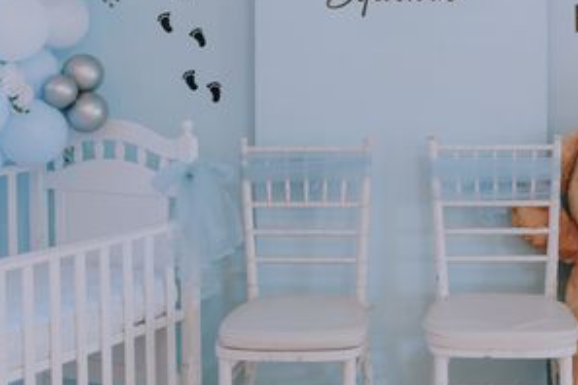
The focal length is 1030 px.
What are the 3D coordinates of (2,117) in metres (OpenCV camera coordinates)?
(-0.75, -0.20, 2.83)

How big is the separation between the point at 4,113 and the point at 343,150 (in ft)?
3.02

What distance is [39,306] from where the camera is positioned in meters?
2.62

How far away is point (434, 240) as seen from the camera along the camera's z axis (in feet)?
9.79

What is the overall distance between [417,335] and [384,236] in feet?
1.04

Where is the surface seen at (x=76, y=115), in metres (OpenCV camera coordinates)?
(-0.59, -0.22, 3.01)

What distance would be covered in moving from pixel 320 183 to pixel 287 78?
0.33 metres

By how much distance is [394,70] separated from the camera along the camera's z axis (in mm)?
3040

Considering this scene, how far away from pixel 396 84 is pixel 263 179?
481mm

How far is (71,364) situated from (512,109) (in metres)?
1.58

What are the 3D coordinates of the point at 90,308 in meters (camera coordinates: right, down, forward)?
(-0.48, 0.28, 2.63)

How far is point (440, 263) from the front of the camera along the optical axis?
2935 mm

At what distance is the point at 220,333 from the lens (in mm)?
2656

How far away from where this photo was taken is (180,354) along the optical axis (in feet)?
10.5

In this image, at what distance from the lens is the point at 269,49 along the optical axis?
10.1ft

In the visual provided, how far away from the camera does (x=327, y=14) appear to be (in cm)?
305

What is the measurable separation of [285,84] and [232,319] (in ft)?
2.50

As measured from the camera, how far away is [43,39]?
289 cm
